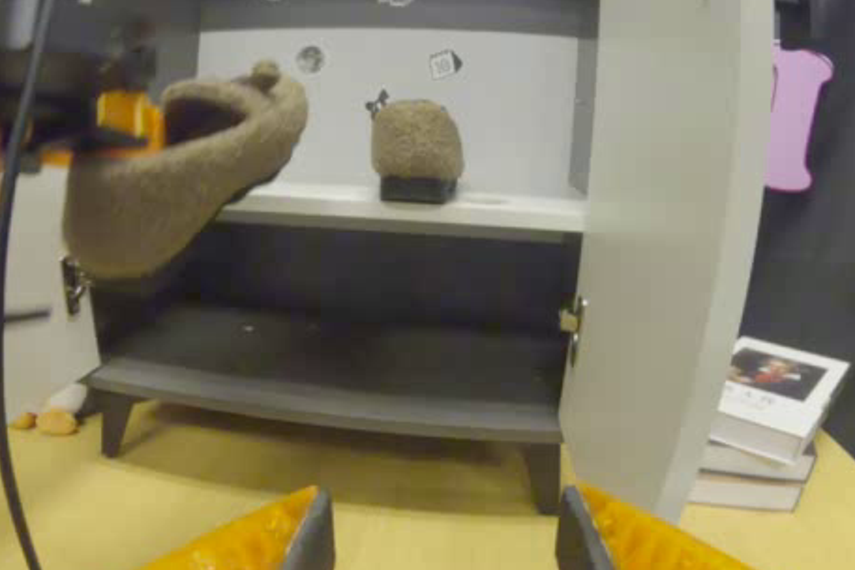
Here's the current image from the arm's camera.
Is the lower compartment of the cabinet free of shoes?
Yes, it is.
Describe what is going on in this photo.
A small grey and white cabinet stands open on a light yellow surface, with a fuzzy brown shoe on its upper shelf. A similar shoe is held up at the left by a black and orange gripper, and the tips of another orange gripper show at the bottom. Some books are stacked on the right, near a pink object against a dark background.
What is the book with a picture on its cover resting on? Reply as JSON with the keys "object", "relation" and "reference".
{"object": "book with a picture on its cover", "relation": "on", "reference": "other books"}
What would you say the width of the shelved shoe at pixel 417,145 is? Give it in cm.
Close to 7.1 cm.
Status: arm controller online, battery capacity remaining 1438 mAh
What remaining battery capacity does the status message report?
The remaining battery capacity is 1438 mAh.
